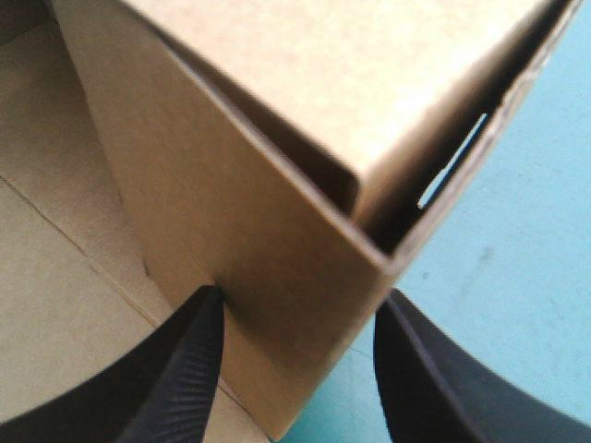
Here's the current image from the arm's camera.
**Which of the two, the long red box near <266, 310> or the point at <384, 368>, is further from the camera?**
No long red box in view, so I can't say.

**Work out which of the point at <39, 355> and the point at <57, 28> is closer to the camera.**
The point at <39, 355>.

